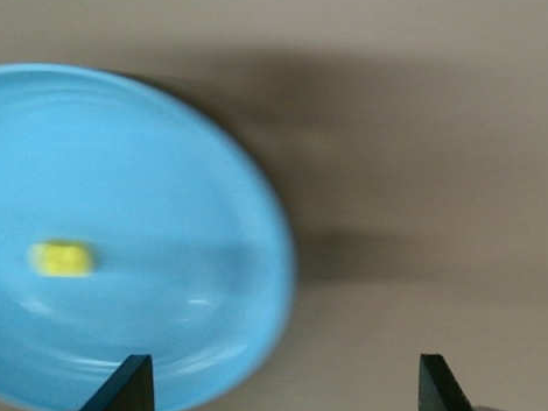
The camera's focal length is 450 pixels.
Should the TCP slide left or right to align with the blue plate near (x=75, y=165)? left
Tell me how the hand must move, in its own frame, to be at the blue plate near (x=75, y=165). 10.5 cm left, then 7.1 cm up, then 5.6 cm forward
